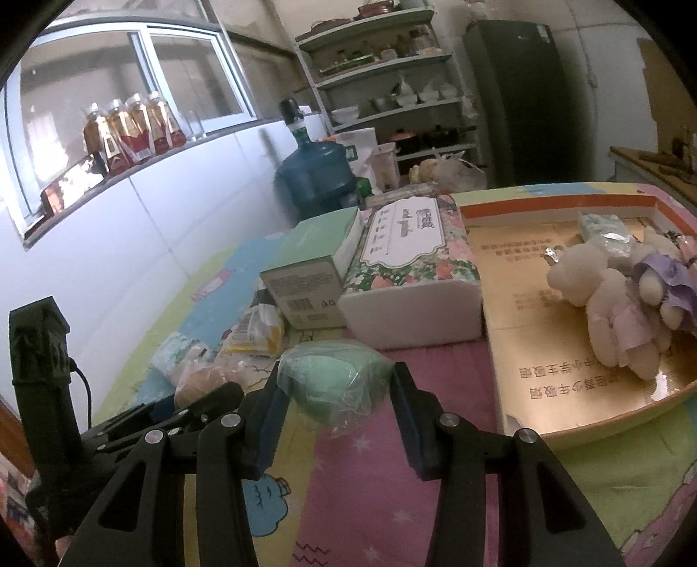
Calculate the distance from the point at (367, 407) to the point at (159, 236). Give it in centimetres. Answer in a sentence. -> Measured point to point, the point at (367, 407) and the point at (159, 236) are 53.5 cm apart.
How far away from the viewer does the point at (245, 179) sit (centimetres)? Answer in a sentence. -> The camera depth at the point at (245, 179) is 73.7 cm.
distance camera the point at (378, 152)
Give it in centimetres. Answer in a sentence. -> The camera sees the point at (378, 152) at a depth of 118.0 cm.
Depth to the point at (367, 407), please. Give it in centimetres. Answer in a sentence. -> From the lens, the point at (367, 407) is about 9.8 cm away.
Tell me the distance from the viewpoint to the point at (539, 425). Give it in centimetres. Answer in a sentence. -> In camera coordinates, the point at (539, 425) has a depth of 9.8 cm.
